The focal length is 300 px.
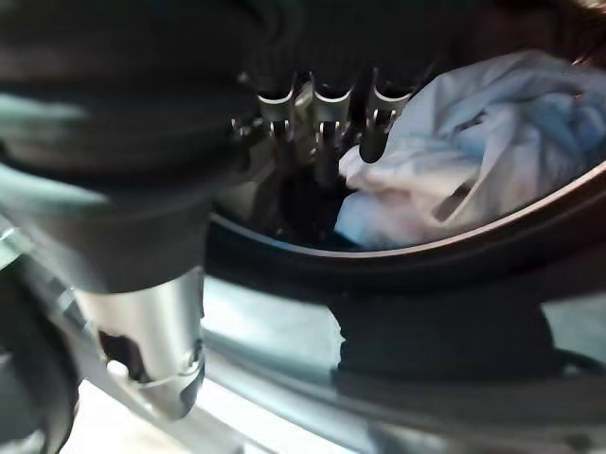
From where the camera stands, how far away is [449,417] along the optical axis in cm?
13.1

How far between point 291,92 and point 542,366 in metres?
0.160

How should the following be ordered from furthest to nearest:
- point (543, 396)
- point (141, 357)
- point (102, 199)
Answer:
point (543, 396) → point (141, 357) → point (102, 199)

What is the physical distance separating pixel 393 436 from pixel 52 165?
0.523ft

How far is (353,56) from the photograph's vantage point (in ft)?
0.213

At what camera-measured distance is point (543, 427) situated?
0.394ft

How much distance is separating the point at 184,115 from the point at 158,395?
8.1 centimetres

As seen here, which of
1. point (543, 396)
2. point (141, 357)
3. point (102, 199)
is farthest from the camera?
point (543, 396)

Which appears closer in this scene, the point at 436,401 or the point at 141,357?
the point at 141,357

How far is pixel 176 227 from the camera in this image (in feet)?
0.203

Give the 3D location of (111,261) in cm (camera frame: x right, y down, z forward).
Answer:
(-3.6, 0.4, 6.1)

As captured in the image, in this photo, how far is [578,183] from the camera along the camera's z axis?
14.4cm

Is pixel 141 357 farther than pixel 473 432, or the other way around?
pixel 473 432

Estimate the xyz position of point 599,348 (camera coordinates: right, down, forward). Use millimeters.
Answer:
(132, 46, 125)

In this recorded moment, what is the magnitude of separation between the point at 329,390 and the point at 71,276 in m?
0.130

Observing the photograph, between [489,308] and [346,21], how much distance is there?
147 millimetres

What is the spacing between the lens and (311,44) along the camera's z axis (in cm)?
6.0

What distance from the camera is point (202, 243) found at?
0.229ft

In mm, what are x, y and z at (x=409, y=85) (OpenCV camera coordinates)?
(43, -56, 107)

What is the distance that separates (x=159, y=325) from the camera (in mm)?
77

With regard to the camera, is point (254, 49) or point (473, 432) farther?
point (473, 432)

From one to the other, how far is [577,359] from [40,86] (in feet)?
0.634

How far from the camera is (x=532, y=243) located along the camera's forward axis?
0.479 ft
